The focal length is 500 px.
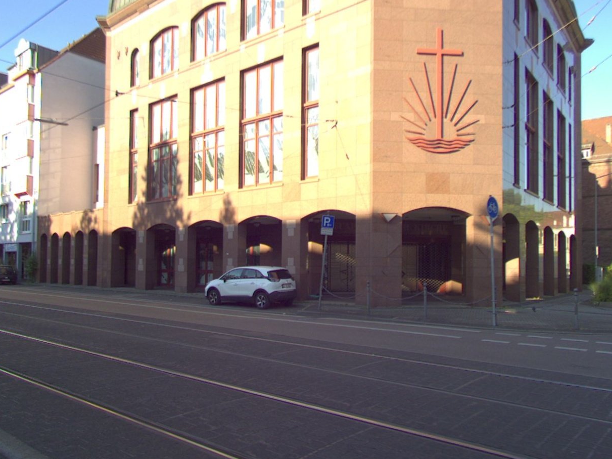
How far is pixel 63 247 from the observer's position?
34.0 m

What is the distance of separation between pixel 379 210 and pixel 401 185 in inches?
48.4

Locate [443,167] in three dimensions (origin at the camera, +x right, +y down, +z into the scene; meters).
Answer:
(5.01, -2.22, 19.04)

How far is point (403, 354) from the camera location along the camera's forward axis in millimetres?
11110

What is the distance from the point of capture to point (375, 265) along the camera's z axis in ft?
60.3

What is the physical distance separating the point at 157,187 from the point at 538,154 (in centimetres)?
1983

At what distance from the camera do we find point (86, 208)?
39.9 m

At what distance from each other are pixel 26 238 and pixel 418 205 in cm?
3236

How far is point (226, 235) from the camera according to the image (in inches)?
930

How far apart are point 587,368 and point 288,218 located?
13.2 meters

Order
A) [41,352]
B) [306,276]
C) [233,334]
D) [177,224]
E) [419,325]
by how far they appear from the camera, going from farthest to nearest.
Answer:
1. [177,224]
2. [306,276]
3. [419,325]
4. [233,334]
5. [41,352]

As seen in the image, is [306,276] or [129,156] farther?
[129,156]

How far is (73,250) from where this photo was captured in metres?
32.8

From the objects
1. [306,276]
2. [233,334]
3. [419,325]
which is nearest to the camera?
[233,334]

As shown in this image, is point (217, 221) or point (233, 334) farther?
point (217, 221)

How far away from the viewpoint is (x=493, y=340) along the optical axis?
13.7m

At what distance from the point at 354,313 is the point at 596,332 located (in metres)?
8.17

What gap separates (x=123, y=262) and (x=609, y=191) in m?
61.0

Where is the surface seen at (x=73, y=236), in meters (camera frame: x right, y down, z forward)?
(-15.59, 0.43, 32.81)

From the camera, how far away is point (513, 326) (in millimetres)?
16815

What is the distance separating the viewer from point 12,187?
39.8m

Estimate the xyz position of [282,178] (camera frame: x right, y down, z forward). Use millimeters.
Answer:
(-1031, -2100, 21656)

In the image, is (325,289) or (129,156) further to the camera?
(129,156)
